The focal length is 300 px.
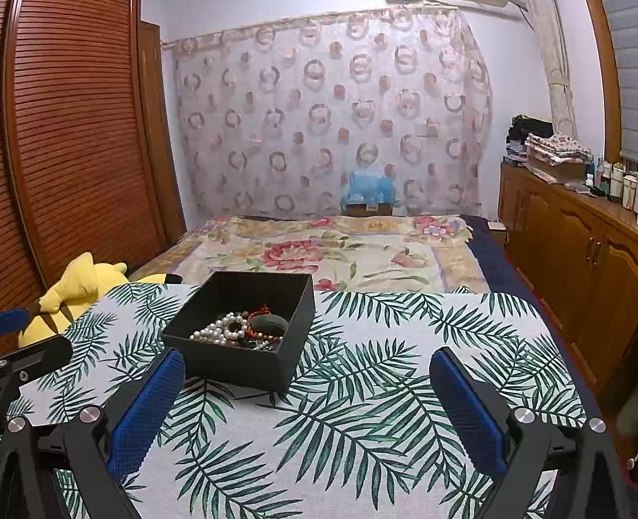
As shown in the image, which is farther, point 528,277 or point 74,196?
point 528,277

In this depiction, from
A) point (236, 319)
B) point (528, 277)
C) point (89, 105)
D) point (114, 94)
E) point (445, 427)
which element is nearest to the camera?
point (445, 427)

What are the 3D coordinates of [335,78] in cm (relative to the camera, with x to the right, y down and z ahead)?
(12.1, -123.0, 179.9)

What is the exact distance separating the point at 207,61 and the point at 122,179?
4.482 feet

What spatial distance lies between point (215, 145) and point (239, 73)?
0.583 m

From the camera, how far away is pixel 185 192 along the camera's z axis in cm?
231.0

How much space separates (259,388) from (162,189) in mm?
1388

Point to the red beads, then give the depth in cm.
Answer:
(250, 333), 29.0 cm

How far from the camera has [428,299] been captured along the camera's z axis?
1.211 feet

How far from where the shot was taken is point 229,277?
364 mm

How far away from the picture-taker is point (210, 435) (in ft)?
0.719

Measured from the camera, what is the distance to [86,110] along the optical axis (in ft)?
2.631

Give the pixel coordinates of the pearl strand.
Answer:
(222,328)

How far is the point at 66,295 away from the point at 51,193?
440mm

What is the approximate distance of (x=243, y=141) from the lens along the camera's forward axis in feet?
6.766

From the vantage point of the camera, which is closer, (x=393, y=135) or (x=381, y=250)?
(x=381, y=250)

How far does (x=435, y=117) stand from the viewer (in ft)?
5.837

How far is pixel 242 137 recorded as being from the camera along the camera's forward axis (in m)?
2.045

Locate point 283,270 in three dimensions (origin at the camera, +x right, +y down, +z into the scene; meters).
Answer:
(-0.129, 0.039, 1.099)
